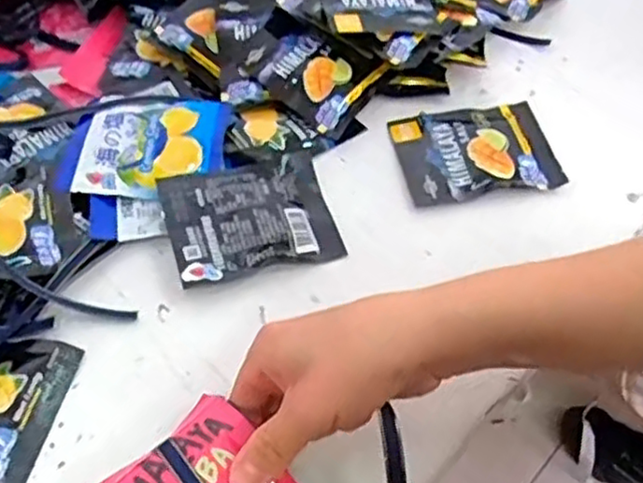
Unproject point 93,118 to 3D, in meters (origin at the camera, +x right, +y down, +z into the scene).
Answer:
(-0.165, -0.089, 0.498)

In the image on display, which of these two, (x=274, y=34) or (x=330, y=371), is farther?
(x=274, y=34)

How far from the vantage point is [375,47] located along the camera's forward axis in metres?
0.525

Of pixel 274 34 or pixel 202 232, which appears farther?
pixel 274 34

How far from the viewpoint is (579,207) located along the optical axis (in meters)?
0.474

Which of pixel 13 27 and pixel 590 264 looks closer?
pixel 590 264

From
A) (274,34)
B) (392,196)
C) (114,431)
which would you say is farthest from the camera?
(274,34)

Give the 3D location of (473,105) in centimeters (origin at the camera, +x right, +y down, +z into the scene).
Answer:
(11.8, -10.5, 53.7)

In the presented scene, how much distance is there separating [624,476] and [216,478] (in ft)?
3.118

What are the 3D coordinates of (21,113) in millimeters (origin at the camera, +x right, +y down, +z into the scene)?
(-221, -94, 506)

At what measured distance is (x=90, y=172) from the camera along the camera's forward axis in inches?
18.41

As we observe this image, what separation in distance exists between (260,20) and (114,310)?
256mm

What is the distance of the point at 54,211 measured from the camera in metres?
0.451

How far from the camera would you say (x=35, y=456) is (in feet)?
1.203

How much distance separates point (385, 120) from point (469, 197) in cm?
9.7

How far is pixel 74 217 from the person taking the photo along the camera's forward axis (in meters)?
0.452

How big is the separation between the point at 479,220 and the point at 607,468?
791 mm

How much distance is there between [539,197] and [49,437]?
34.3 centimetres

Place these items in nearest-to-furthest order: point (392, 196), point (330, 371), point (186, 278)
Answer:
point (330, 371) → point (186, 278) → point (392, 196)

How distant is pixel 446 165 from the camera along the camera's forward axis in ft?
1.610

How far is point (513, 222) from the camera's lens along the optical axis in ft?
1.539

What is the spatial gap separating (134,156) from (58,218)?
6.7 centimetres

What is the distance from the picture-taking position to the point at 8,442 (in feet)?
1.195
